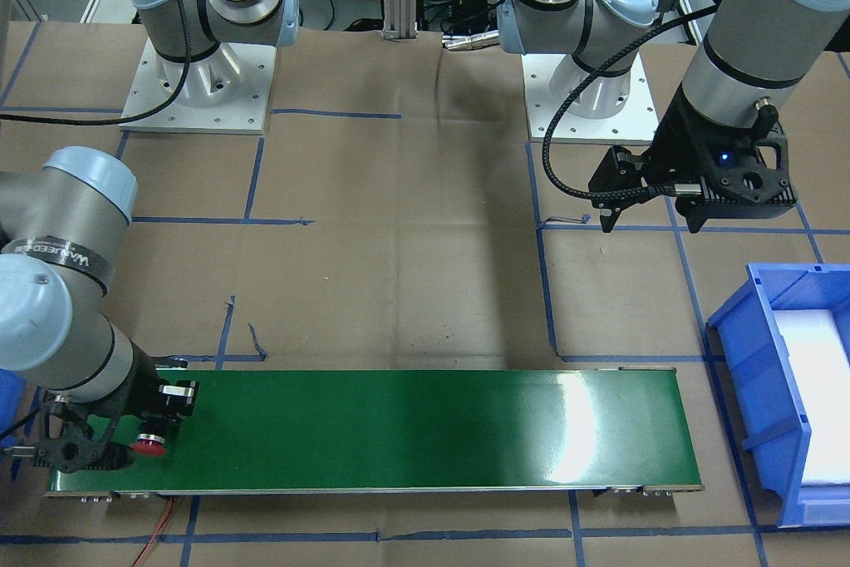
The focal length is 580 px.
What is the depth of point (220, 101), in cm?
106.7
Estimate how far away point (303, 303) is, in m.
0.897
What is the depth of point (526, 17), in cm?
92.1
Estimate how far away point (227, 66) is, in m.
1.049
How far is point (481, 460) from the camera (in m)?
0.720
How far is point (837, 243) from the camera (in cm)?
99.2
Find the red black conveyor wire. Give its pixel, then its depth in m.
(170, 501), 0.733 m
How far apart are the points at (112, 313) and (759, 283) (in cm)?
93.1
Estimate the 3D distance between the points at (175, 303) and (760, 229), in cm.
97.2
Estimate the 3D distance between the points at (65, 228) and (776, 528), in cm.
87.6
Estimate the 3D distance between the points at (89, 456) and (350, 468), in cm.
28.9
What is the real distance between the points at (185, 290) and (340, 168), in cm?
33.1
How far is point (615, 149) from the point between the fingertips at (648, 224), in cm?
12.0
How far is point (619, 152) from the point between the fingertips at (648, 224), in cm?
12.0
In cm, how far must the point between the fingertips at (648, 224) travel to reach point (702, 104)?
18.3
